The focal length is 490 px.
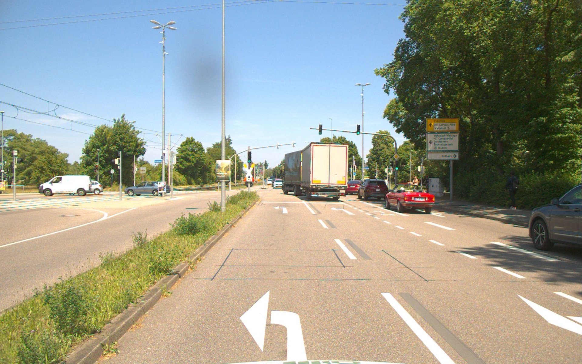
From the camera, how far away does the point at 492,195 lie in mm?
28602

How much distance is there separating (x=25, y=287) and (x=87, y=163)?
217 ft

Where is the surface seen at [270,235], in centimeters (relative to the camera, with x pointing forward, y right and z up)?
(1325, -69, -145)

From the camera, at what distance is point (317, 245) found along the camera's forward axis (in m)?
11.5

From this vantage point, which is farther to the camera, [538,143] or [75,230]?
[538,143]

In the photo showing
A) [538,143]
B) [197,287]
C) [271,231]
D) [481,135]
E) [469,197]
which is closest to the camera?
[197,287]

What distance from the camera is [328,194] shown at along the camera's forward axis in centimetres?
3279

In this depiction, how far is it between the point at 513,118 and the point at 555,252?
21038 mm

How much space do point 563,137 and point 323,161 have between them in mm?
14136

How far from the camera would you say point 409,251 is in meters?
10.6

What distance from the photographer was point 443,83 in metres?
39.1

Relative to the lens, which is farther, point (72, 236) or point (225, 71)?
point (225, 71)

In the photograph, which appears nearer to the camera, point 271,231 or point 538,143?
point 271,231

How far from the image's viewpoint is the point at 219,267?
27.7 ft

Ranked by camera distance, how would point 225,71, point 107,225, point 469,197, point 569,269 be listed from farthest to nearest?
point 469,197 → point 225,71 → point 107,225 → point 569,269

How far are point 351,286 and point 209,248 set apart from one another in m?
4.21

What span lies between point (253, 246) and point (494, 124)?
24.6 m

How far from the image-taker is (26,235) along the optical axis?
13661 millimetres

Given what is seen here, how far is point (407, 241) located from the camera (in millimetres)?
12371

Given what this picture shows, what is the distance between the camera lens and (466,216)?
70.4 ft

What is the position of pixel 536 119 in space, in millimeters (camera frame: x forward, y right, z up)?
(23969, 11792, 2772)

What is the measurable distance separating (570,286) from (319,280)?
3726 mm

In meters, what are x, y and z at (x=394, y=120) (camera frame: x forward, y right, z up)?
(37.24, 7.48, 4.22)
